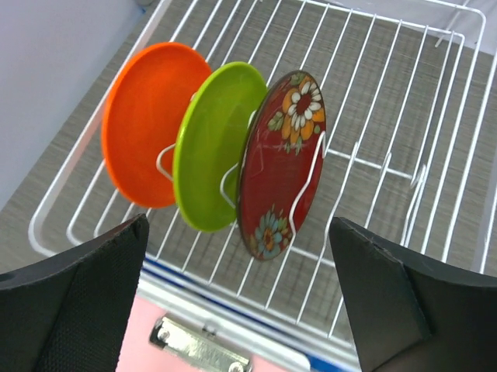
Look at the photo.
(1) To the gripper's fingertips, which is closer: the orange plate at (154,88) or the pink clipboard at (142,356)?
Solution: the orange plate
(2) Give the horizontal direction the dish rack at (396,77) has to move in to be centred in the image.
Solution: left
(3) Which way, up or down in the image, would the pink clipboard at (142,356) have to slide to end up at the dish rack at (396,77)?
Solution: up
